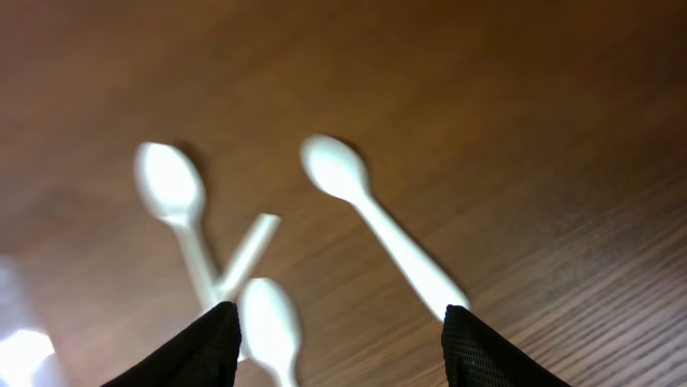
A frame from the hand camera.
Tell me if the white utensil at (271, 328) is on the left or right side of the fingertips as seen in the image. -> Left.
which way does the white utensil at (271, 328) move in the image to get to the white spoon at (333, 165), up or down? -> Up.
